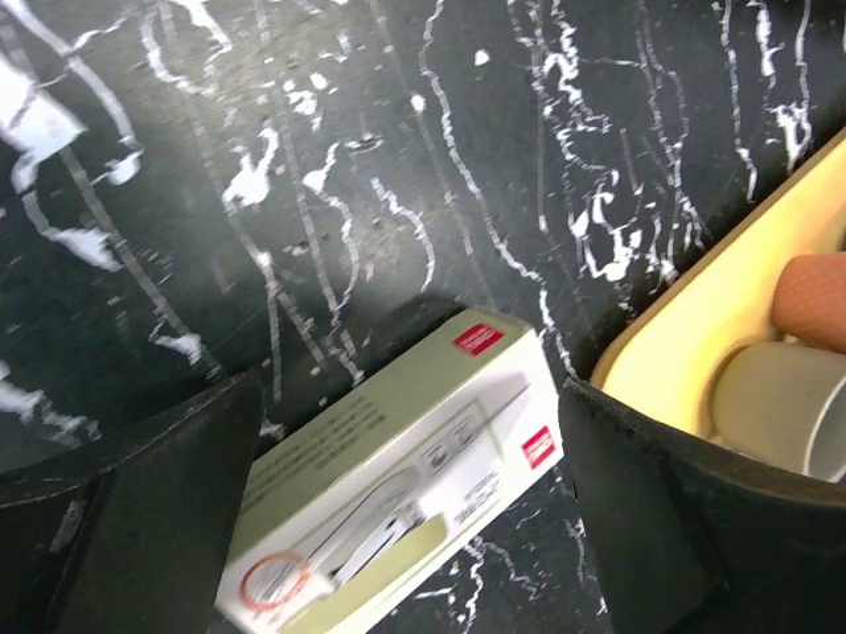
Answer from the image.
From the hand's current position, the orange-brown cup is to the right.
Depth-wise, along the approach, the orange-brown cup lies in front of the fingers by 96 mm.
